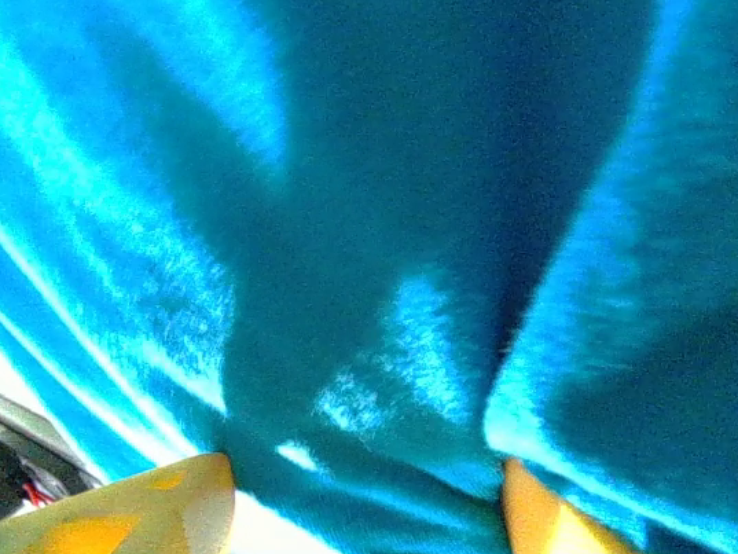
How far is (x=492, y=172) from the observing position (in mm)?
68

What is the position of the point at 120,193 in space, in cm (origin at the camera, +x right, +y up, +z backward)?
(-4.8, 1.6, -10.3)

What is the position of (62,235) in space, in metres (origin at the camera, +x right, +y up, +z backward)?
(-0.069, 0.009, -0.120)

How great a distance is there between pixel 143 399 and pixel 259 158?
7.6cm

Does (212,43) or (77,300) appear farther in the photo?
(77,300)

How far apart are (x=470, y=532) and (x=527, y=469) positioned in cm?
2.6

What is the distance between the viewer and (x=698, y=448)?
68 millimetres

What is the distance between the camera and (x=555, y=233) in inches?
2.65

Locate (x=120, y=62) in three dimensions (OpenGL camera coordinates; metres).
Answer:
(-0.041, 0.036, -0.088)

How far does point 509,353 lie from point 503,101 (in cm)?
3.5

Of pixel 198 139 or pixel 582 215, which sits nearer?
pixel 582 215

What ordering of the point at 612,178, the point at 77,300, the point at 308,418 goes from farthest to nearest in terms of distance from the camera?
1. the point at 77,300
2. the point at 308,418
3. the point at 612,178

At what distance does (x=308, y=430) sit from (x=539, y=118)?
7.3cm

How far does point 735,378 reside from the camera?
6.5cm

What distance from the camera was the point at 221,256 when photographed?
0.314 feet

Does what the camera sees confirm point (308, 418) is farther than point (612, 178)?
Yes

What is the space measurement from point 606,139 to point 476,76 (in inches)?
0.65

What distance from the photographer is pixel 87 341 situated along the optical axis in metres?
0.132

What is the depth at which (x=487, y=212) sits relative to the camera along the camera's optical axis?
0.231 feet

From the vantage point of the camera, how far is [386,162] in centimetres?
7.3

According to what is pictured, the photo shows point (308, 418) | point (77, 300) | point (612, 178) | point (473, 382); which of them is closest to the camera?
point (612, 178)

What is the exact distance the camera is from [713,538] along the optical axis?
65 millimetres

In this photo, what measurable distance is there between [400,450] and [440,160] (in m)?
0.055
